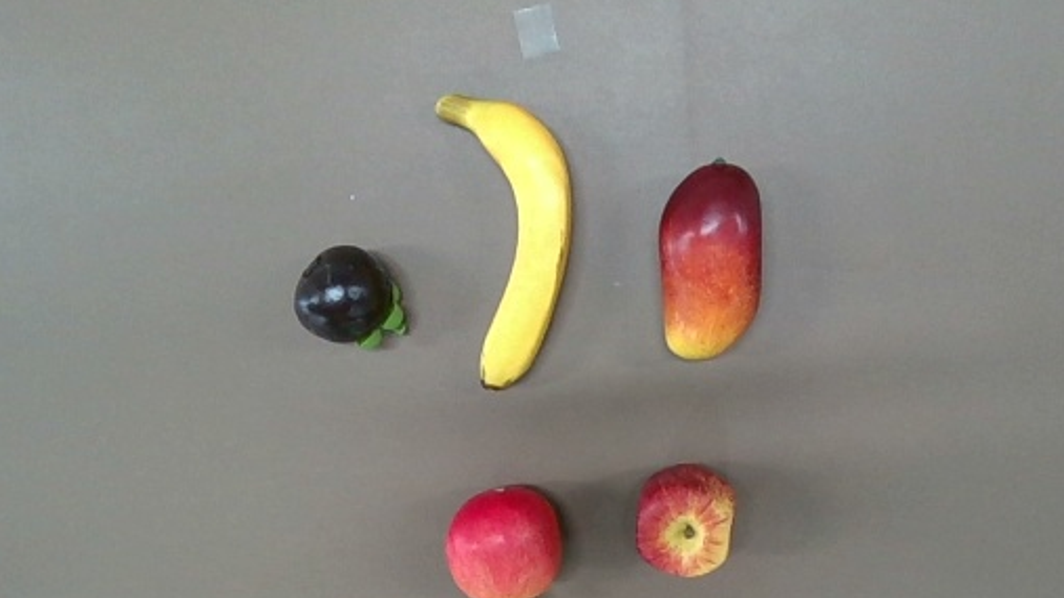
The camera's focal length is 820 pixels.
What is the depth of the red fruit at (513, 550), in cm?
53.7
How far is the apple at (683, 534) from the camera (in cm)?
52.0
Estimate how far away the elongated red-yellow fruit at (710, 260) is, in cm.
50.1
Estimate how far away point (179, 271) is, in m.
0.56
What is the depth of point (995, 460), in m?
0.55
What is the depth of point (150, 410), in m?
0.59
